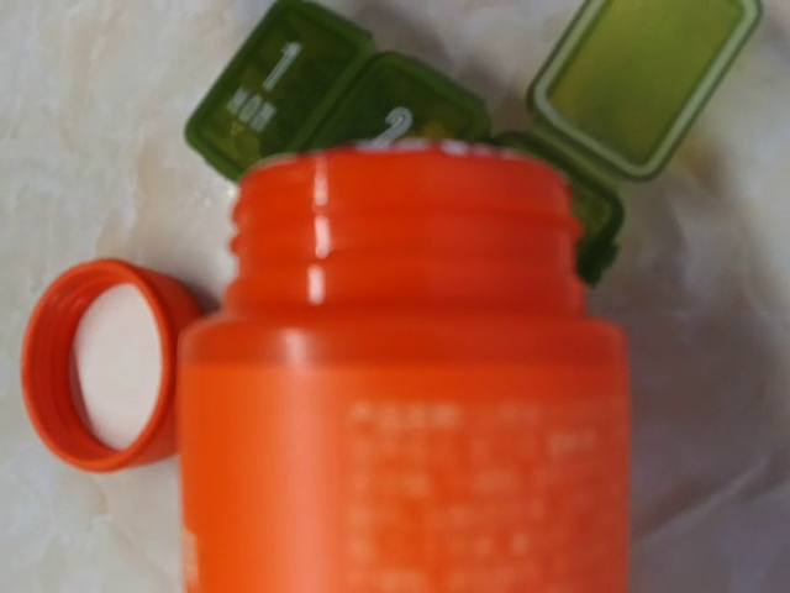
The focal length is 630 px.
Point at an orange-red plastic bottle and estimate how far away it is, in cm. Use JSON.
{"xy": [404, 392], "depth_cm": 5.1}
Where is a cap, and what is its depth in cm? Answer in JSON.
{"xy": [69, 297], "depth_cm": 15.2}
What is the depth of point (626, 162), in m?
0.105
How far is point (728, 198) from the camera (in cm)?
11.7
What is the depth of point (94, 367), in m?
0.157
